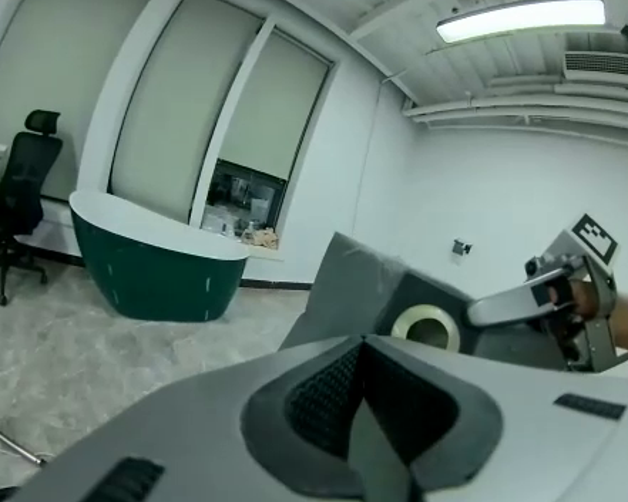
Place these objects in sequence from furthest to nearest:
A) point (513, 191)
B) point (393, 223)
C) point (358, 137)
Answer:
point (393, 223) → point (358, 137) → point (513, 191)

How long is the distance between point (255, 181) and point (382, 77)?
1.972 meters

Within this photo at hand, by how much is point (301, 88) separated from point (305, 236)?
1605 mm

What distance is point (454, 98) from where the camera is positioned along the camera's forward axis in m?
1.958

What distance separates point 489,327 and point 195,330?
166.9 centimetres

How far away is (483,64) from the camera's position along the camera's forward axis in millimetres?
1250

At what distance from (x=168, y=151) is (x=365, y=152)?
202.1 cm

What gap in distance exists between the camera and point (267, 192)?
226.0 centimetres

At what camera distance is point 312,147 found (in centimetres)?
205.8

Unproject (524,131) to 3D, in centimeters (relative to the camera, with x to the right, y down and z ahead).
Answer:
(220.6, -128.4, 141.8)

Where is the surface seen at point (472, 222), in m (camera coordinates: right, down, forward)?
(1.682, -0.291, 1.910)

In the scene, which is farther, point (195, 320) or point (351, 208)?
point (351, 208)

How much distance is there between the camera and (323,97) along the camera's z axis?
196.0cm

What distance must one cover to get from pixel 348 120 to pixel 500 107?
5.455ft

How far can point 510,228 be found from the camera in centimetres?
156.9

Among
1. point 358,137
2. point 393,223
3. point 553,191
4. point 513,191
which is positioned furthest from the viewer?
point 393,223

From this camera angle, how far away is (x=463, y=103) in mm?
1602

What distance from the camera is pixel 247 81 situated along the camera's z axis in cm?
172.1

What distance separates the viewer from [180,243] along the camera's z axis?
162.2 centimetres

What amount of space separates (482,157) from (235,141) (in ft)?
8.710

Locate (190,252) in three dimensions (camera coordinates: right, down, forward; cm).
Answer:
(-76.4, 1.7, 128.8)

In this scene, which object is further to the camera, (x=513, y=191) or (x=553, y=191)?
(x=513, y=191)

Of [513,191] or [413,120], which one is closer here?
[513,191]
